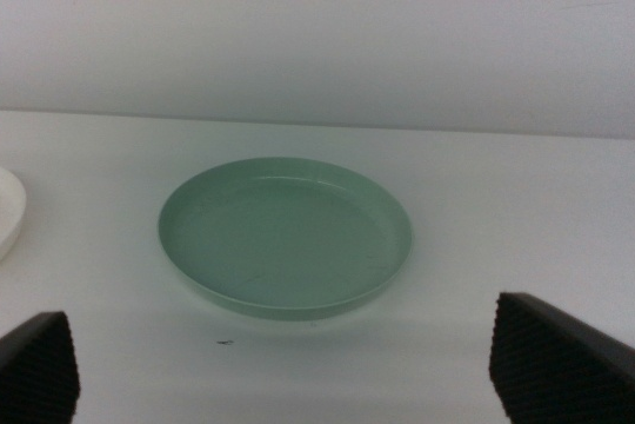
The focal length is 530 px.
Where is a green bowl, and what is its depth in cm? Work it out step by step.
Pixel: (285, 233)
Edge pixels: (160, 239), (412, 239)
Span in the image = 412 - 160 = 252 px
Actual span ≈ 18.9 cm
Distance from the camera = focal length · actual span / span in the image = 530 · 18.9 / 252 = 39.8 cm
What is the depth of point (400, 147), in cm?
54.9
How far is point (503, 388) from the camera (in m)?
0.121
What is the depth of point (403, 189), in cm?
47.9
